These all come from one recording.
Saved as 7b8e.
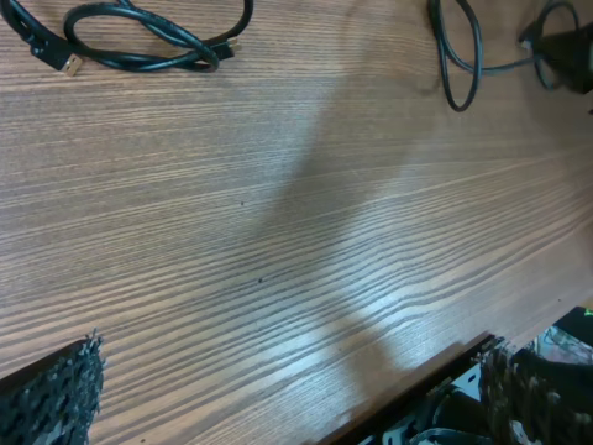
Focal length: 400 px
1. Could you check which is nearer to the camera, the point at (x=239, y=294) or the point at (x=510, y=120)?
The point at (x=239, y=294) is the nearer one.
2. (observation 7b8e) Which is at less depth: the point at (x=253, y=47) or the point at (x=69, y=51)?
The point at (x=69, y=51) sits closer.
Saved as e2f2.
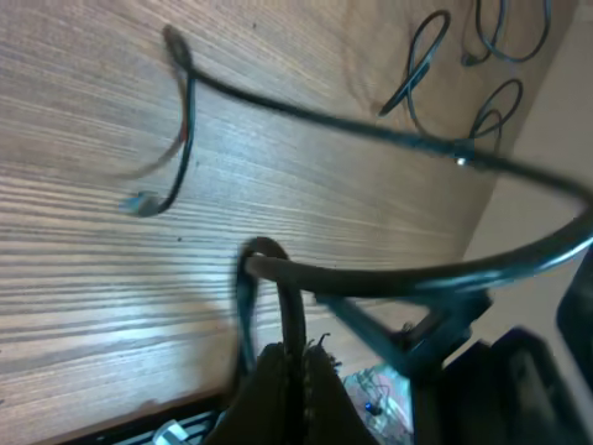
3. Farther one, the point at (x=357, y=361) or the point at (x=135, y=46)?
The point at (x=357, y=361) is further away.
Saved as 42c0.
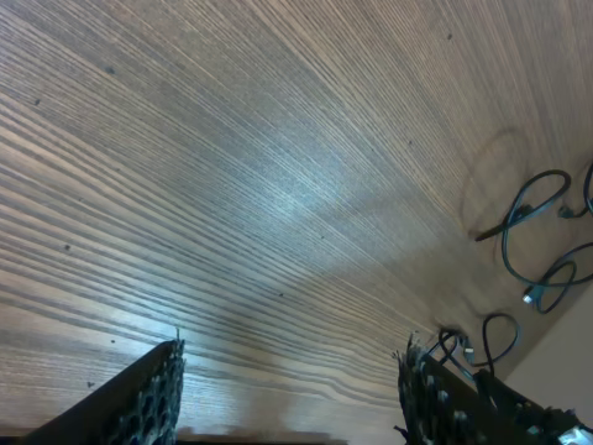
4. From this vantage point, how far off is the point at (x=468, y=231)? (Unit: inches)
The camera is 18.9 inches from the point at (x=468, y=231).
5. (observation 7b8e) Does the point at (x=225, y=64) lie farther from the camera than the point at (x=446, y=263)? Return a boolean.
false
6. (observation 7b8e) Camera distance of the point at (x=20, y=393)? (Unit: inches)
2.7 inches or so.
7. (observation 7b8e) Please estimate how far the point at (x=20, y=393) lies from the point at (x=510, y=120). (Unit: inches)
~22.8 inches
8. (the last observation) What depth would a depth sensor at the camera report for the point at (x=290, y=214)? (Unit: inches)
Roughly 13.0 inches from the viewpoint.
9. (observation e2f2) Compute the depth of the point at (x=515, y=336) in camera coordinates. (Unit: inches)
About 7.2 inches.
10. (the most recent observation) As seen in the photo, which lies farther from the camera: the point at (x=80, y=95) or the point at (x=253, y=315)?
The point at (x=253, y=315) is more distant.
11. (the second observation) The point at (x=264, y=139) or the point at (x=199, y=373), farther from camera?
Farther: the point at (x=199, y=373)
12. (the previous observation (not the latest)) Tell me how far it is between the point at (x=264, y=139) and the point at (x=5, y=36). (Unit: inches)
About 7.8 inches apart.
